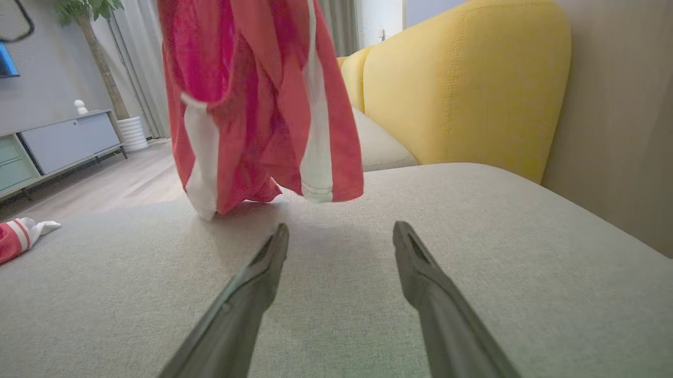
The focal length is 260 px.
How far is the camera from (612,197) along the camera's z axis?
0.53 m

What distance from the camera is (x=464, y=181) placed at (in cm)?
43.0

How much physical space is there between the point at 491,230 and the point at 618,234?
15.0 centimetres

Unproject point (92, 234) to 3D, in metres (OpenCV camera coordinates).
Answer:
(-0.380, 0.038, 0.390)

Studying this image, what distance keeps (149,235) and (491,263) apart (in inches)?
16.76

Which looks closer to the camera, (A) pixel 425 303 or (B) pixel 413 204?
(A) pixel 425 303

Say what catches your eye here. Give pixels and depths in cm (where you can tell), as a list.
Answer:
- garment (252, 104)
- red-and-white cloth (16, 236)
- yellow cushion (462, 84): 56.7 cm

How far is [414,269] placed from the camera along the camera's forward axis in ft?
0.26

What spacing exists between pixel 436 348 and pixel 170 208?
49.0cm

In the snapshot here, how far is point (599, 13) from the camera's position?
19.48 inches

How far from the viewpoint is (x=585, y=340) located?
0.18 metres

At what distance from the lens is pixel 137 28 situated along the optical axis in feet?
9.98

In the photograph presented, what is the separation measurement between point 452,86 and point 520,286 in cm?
50.2

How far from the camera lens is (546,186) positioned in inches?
27.02

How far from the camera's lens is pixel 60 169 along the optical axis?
75.43 inches

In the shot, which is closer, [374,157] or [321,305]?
[321,305]

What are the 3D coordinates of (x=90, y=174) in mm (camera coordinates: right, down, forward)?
(-2237, -328, 2279)

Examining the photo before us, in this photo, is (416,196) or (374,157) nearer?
(416,196)
